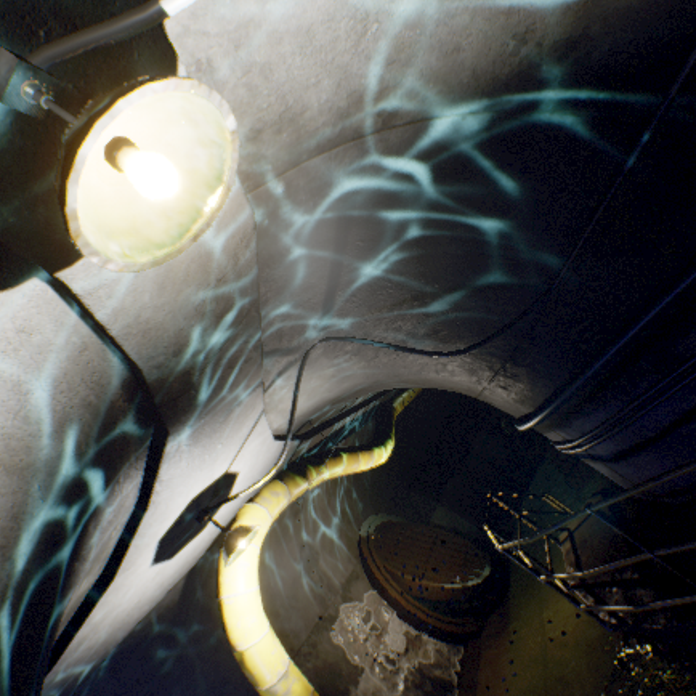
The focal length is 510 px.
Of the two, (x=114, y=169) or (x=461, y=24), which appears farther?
(x=461, y=24)

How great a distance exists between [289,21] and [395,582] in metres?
9.31

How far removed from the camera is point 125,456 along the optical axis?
320 centimetres

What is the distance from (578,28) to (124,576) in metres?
4.71

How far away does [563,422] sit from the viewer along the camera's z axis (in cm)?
502

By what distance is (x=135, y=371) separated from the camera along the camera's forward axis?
277cm

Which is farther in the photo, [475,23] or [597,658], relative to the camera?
[597,658]

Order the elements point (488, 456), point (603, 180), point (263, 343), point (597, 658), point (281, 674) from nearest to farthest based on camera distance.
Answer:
point (603, 180) → point (263, 343) → point (281, 674) → point (597, 658) → point (488, 456)

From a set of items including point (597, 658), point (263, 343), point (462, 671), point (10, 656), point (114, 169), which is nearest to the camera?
point (114, 169)

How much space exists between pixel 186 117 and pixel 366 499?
1087cm

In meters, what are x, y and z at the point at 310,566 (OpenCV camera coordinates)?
(-0.56, 3.58, 8.46)

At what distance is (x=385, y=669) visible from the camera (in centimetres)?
782

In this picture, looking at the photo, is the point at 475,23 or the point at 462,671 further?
the point at 462,671

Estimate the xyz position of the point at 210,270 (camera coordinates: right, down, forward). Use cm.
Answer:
(-65, -38, 264)

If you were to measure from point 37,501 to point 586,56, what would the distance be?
313 centimetres

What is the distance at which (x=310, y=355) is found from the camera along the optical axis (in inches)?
180

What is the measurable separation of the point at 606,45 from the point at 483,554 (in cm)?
1023

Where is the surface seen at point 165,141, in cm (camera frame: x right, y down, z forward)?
(-45, -52, 138)

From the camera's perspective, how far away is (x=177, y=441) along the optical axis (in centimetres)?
354

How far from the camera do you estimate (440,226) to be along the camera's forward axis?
351 centimetres

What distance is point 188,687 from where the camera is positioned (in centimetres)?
621

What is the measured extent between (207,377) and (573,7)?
2.74 metres

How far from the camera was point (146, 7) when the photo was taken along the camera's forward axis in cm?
128
